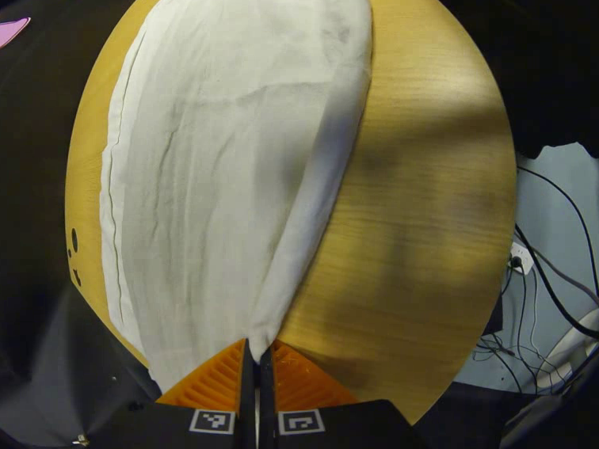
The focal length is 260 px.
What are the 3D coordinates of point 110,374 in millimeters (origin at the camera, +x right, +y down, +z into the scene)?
(-452, 433, 389)

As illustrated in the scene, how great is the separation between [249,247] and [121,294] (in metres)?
0.236

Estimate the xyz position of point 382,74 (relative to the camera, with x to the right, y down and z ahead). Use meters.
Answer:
(0.041, -0.078, 0.094)

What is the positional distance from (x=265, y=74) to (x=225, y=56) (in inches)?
1.92

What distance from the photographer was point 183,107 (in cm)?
15.3

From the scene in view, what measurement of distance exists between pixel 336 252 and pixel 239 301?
6.8cm

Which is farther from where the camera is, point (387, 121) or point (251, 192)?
point (251, 192)

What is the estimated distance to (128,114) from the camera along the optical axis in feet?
0.676

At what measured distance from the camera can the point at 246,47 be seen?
124 millimetres

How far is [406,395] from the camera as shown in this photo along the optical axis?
94 millimetres

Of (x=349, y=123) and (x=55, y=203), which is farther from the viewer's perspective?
(x=55, y=203)

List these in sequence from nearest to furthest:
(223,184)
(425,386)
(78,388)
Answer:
(425,386)
(223,184)
(78,388)

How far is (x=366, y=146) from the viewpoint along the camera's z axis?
0.102 m

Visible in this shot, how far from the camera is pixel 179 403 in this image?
6.3cm

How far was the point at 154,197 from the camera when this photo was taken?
174 mm

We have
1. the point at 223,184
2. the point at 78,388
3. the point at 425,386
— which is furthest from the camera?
the point at 78,388

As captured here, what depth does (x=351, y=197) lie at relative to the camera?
108mm

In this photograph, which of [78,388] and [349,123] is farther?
[78,388]

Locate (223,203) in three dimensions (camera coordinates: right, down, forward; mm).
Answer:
(-43, -14, 140)

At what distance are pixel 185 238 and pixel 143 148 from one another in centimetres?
10.6

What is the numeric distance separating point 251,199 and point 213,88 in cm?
9.2

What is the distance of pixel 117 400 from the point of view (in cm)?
34.7
